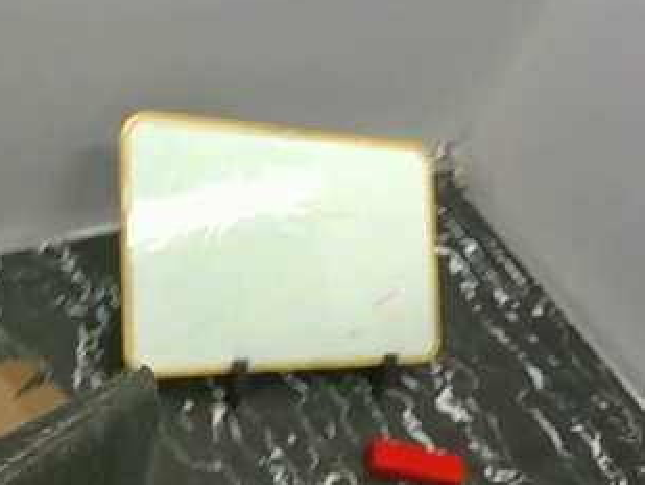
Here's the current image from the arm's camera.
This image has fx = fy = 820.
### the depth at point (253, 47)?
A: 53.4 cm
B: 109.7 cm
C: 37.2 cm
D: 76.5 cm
D

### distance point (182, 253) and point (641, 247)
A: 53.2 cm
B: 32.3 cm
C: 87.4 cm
A

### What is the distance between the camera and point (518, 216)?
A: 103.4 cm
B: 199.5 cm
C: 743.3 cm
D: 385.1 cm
A

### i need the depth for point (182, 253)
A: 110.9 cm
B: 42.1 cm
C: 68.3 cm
C

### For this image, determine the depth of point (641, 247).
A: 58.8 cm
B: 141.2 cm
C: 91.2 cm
C

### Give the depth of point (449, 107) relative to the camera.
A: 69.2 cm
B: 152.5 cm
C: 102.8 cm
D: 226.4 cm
C

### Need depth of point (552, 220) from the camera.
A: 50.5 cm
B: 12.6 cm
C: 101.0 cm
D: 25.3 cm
C

